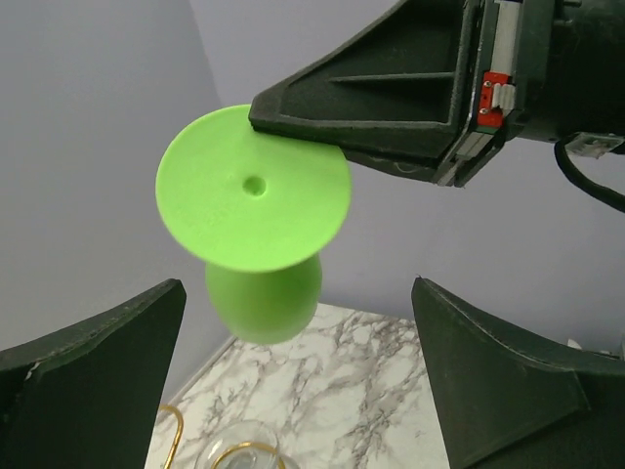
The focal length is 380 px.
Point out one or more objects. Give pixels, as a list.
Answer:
- clear glass (239, 441)
- green wine glass (256, 191)

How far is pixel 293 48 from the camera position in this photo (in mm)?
669

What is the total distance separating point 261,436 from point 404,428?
42.6 centimetres

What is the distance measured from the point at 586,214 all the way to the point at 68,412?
689mm

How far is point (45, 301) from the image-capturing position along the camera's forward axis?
0.550m

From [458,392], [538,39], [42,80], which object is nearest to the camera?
[458,392]

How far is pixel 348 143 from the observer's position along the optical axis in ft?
0.497

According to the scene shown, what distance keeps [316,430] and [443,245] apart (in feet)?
1.318

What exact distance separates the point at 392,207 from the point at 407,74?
61.2cm

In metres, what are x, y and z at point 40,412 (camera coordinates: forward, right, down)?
(0.072, -0.052, 0.033)

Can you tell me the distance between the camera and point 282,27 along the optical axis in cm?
66.0

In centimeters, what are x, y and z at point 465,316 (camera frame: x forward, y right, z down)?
(10.3, 4.0, 2.1)

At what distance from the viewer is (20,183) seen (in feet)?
1.665

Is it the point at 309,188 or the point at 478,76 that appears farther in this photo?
the point at 309,188

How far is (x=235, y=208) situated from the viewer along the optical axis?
0.483 feet

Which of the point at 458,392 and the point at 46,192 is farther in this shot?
the point at 46,192

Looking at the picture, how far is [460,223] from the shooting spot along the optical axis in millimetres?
690

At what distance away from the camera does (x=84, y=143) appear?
0.576 m
